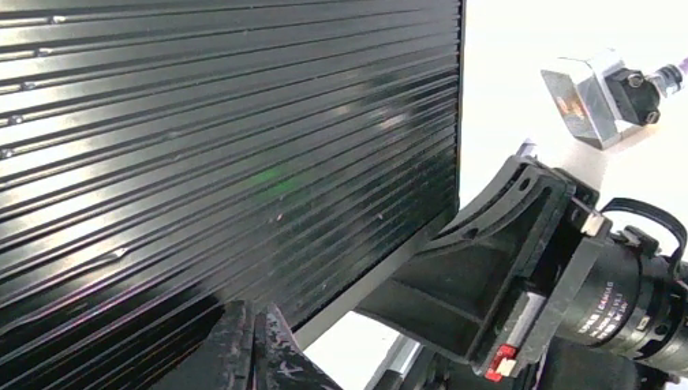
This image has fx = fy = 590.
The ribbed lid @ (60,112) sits 0.10 m from the camera.
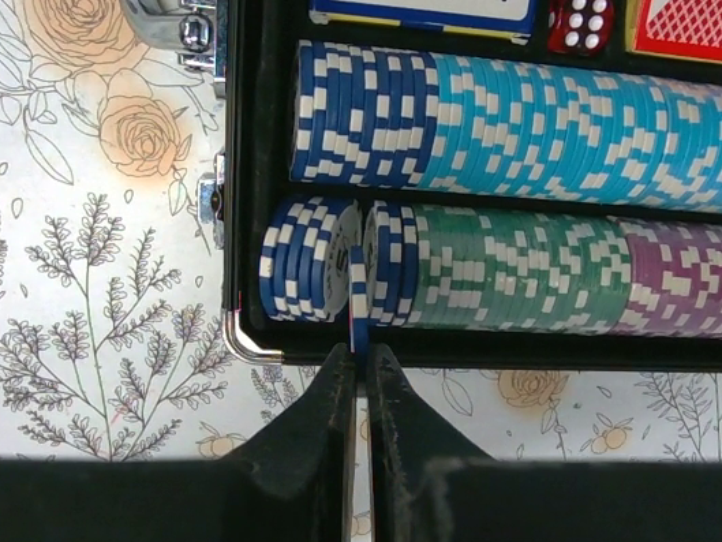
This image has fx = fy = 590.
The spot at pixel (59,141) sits 0.19 m from the camera.
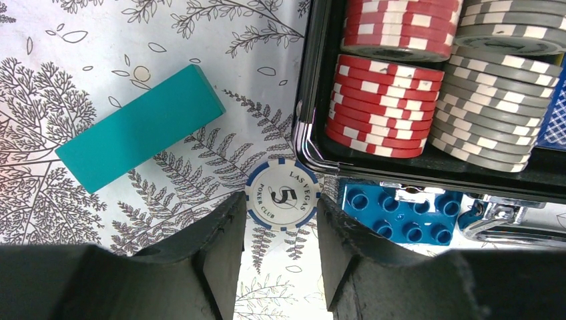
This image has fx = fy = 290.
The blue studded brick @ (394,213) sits 0.15 m from the camera.
